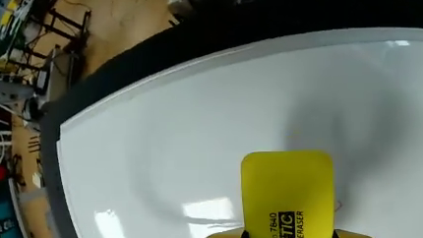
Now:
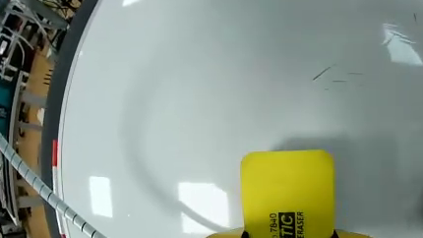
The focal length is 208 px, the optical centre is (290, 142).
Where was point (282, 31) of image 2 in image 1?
out of view
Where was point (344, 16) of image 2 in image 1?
out of view
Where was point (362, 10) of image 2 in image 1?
out of view
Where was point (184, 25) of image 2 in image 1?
out of view
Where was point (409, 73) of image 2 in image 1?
out of view
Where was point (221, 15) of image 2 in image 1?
out of view
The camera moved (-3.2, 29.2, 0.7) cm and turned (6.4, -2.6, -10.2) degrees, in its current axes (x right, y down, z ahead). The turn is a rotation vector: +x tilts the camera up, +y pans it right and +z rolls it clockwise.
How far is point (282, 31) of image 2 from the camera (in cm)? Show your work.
In image 1: out of view, so can't triangulate
Depth by eye ≈ 15.3 cm
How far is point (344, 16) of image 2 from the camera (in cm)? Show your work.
In image 1: out of view, so can't triangulate
Depth by eye ≈ 15.4 cm
